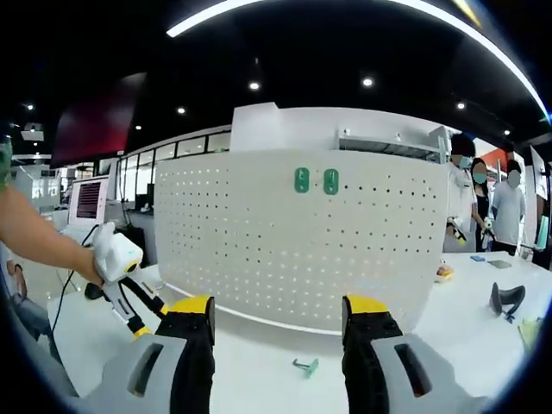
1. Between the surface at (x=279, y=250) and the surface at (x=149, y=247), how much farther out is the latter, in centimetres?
Estimated 164.9 centimetres.
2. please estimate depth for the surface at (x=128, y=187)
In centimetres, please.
I'd say 454.5 centimetres.
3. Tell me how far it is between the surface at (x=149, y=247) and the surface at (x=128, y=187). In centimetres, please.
Straight line: 440.4 centimetres.
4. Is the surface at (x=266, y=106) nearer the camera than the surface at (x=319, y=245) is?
No.
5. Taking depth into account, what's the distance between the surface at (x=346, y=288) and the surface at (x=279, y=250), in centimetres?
My estimate is 14.8 centimetres.
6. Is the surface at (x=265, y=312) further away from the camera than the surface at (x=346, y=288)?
Yes.
